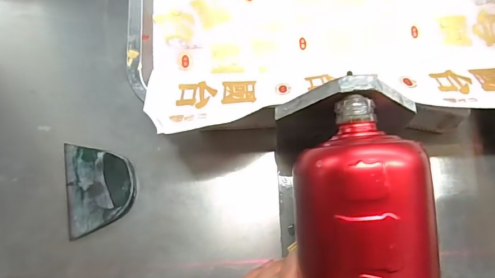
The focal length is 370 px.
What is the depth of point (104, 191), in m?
0.320
